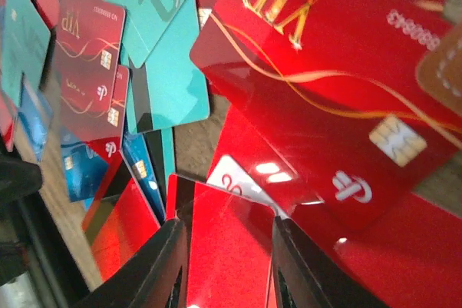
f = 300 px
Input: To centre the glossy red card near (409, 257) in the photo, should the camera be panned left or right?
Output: Right.
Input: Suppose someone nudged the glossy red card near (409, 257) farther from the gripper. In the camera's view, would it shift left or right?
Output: Right.
